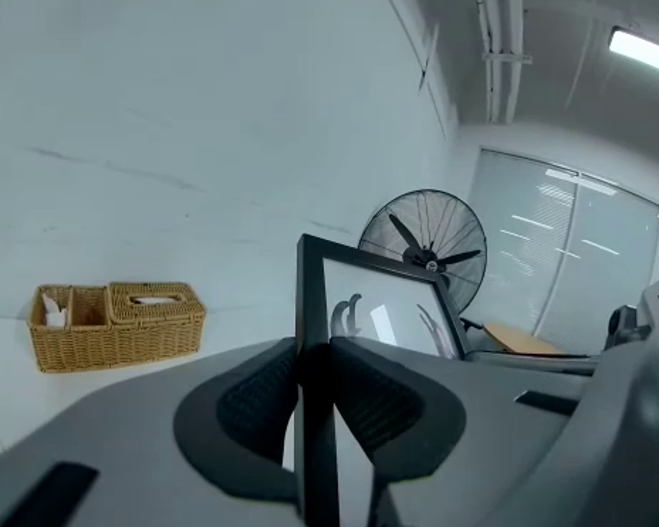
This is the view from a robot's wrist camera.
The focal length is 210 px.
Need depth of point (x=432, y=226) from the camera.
Approx. 1060 mm

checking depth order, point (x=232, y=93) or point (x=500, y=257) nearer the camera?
Point (x=232, y=93)

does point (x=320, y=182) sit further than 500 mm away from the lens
Yes

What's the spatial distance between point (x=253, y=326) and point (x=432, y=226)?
Approx. 958 mm

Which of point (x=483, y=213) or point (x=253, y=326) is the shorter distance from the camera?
Point (x=253, y=326)

